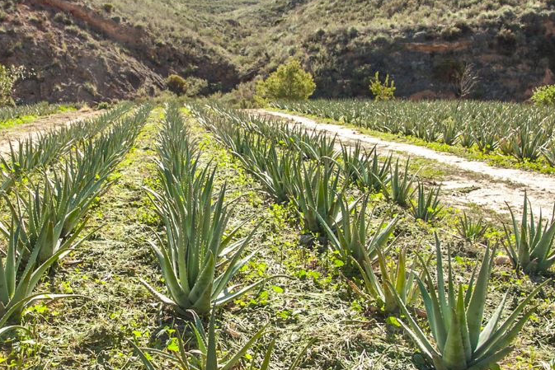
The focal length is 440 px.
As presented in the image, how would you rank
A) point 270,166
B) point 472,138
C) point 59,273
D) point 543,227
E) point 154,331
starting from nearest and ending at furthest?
point 154,331, point 59,273, point 543,227, point 270,166, point 472,138

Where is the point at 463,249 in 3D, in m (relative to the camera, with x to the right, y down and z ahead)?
(1.52, 0.54, 4.12)

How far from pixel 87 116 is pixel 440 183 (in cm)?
1945

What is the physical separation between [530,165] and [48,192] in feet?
26.8

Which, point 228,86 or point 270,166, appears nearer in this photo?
point 270,166

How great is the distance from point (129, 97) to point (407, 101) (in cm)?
2037

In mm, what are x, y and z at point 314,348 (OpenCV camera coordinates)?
(181, 918, 2557)

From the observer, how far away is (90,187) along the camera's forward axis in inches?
167

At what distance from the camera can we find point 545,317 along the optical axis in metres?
3.11

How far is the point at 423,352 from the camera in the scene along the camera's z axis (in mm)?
2486

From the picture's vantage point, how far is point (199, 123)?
16.3m

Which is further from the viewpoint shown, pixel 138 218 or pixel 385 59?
pixel 385 59

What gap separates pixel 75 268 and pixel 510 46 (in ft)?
123

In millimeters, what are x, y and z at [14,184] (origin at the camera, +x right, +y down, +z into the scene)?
(-3000, -6, 4500)

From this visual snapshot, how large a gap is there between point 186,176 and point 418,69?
33582mm

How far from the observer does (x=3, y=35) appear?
2790cm

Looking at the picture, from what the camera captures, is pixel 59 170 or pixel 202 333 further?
pixel 59 170

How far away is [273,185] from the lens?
207 inches

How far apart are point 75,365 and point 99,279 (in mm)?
1003

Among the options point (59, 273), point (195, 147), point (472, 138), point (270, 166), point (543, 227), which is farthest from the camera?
point (472, 138)

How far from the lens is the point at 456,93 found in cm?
3403

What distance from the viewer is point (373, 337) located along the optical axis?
2.71m

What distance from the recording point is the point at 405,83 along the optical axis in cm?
3448
